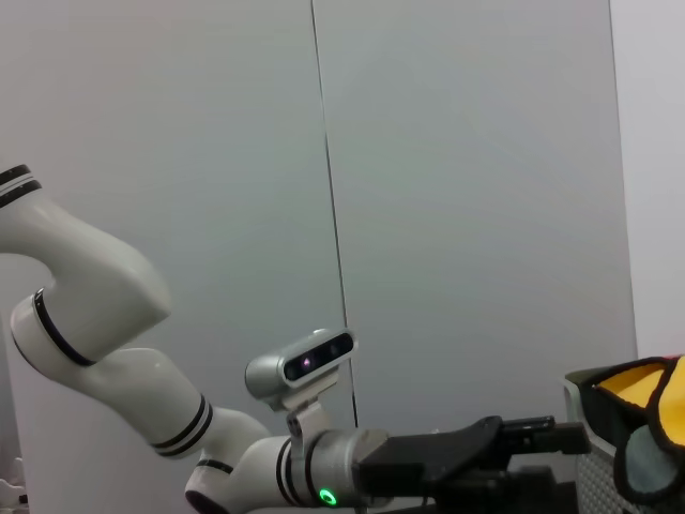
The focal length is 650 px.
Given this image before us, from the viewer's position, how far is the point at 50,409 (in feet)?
2.499

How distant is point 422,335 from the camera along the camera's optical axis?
83.4 centimetres

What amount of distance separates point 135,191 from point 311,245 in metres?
0.220

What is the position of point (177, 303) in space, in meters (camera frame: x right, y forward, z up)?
(-0.209, 0.786, -0.054)

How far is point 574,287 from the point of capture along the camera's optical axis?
864mm

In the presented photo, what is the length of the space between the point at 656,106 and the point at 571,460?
462 millimetres

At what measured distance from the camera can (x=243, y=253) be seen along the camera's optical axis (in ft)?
2.614

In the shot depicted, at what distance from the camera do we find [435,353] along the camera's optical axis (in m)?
0.837

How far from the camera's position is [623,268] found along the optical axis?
87.4 cm

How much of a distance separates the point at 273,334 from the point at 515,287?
1.051ft

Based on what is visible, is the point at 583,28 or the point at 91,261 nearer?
the point at 91,261

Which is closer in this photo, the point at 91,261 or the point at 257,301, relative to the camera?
the point at 91,261

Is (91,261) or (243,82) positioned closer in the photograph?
(91,261)

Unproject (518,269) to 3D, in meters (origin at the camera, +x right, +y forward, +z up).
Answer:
(0.221, 0.852, -0.013)

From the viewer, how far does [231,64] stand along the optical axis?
0.783 meters

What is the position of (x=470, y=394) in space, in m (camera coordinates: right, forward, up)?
(0.157, 0.845, -0.176)

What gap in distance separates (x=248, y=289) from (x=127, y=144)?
223 mm

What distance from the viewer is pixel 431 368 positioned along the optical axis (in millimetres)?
837

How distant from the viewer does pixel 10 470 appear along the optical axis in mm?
2836

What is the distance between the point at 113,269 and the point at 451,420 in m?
0.527

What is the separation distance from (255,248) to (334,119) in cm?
18.9
